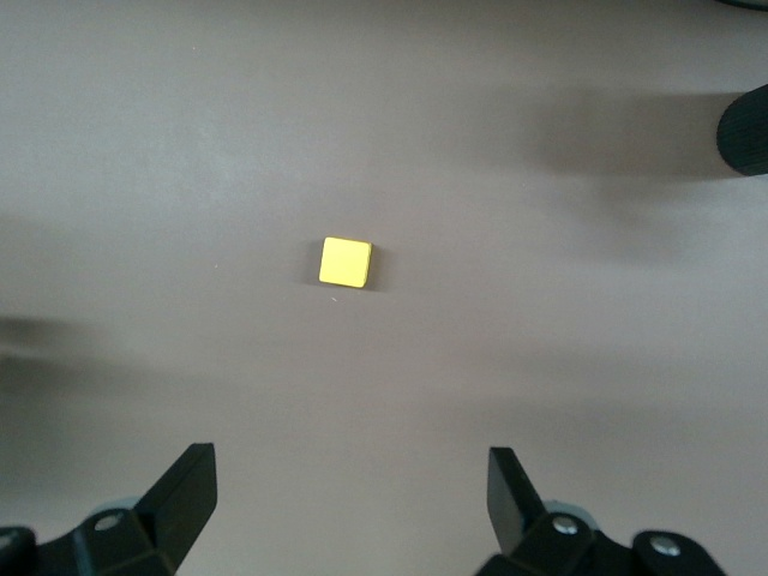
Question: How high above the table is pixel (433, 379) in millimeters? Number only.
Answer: 0

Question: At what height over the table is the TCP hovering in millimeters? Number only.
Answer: 406

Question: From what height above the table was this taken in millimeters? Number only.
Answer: 561

